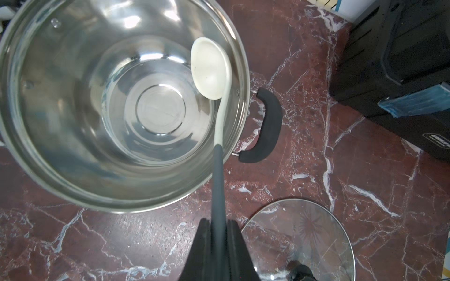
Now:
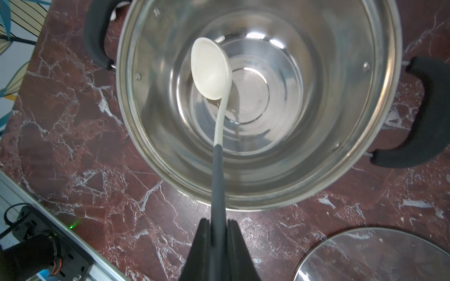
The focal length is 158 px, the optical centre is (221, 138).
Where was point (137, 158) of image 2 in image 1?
[46, 190]
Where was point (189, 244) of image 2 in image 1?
[123, 271]
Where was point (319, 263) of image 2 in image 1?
[246, 243]
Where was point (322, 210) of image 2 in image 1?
[242, 197]
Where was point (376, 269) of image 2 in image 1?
[284, 232]
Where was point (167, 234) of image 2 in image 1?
[95, 268]
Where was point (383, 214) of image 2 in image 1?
[282, 189]
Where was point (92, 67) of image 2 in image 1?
out of view
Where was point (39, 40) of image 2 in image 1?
out of view
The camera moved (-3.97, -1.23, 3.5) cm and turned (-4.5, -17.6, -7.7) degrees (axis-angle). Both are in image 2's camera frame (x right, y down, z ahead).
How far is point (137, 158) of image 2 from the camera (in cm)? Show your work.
Match in image 1: (46, 190)
Lens distortion: small
Corrected for the turn = (46, 190) rotated by (4.5, 17.6, 7.7) degrees = (127, 151)
Disparity in x = 127 - 137 = -10 px
Pixels from centre = 127 - 221 = -94 px
Depth = (focal length * move right - pixels from centre * move ahead) / disparity = (158 * (-3.97) - (-94) * 3.5) / (-10) = (-627.26 - (-329)) / (-10) = -298.26 / (-10) = 29.8 cm
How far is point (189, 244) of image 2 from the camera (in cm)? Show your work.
Match in image 1: (123, 271)
Lens distortion: small, but non-square pixels can throw off triangulation
Depth by eye: about 28.1 cm
